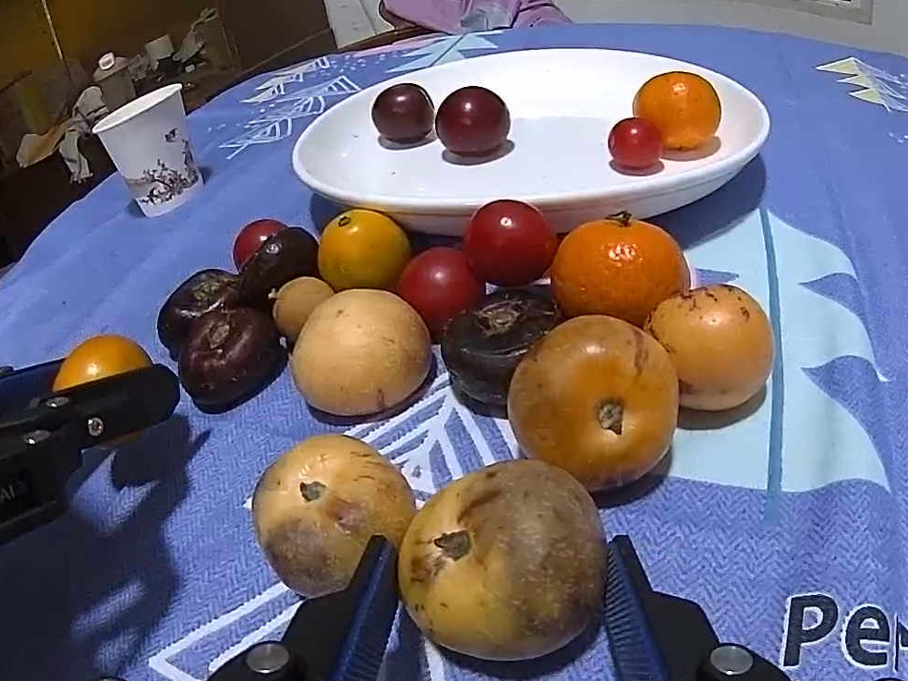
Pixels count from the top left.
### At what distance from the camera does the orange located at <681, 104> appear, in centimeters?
24.2 centimeters

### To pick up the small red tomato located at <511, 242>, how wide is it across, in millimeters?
31 millimeters

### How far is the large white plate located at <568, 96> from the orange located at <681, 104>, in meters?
0.126 meters

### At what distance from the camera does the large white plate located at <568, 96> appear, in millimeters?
343 millimeters

